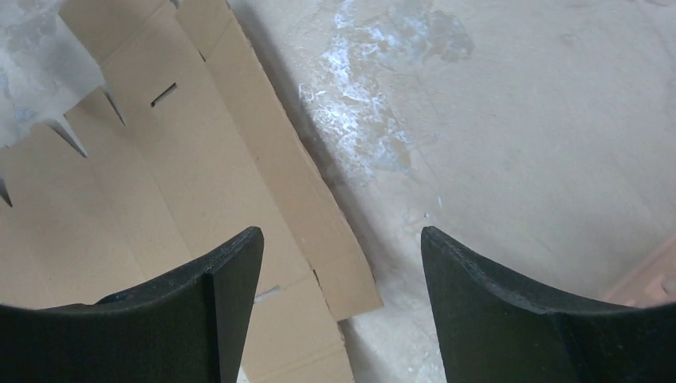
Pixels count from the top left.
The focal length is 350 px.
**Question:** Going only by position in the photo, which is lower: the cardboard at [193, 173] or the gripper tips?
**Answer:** The gripper tips.

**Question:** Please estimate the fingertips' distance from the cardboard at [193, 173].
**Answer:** 6.9 in.

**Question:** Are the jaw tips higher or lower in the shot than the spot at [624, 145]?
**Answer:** Lower.

